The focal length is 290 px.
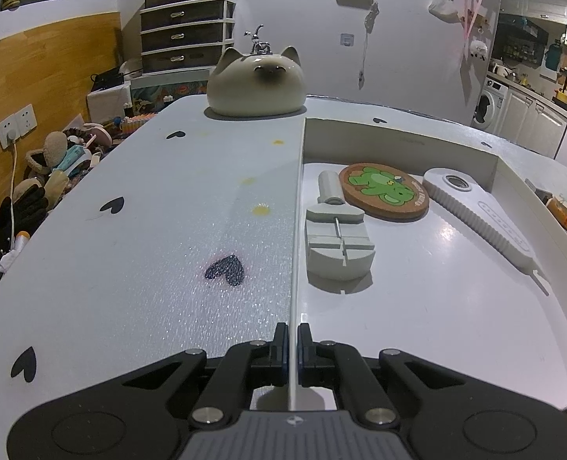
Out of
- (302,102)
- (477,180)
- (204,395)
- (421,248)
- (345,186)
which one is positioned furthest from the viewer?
(302,102)

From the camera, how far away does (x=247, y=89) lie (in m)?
0.430

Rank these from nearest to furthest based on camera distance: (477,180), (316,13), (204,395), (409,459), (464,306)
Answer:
(409,459) → (204,395) → (464,306) → (477,180) → (316,13)

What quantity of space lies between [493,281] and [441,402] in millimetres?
205

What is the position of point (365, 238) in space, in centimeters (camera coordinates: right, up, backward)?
(5.9, -0.6, -20.7)

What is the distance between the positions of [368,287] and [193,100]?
54.2cm

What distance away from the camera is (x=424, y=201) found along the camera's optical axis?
0.269 metres

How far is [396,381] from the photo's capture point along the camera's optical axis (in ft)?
0.231

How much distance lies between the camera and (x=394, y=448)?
0.043m

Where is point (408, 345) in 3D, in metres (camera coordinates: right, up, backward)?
(0.078, -0.070, -0.160)

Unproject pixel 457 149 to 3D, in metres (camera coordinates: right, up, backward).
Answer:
(0.220, 0.110, -0.318)

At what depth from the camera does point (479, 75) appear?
99.3cm

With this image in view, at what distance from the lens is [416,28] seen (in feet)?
3.052

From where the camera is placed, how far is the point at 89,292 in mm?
182

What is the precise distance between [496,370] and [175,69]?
116.2 cm

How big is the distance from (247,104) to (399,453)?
48.1 cm

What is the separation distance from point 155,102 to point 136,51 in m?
0.435

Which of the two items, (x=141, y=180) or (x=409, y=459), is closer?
(x=409, y=459)

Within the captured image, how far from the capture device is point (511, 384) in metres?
0.129

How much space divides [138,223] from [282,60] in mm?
359

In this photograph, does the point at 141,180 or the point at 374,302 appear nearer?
the point at 374,302

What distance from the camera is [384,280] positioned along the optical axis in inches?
7.91

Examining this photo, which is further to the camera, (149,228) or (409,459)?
(149,228)
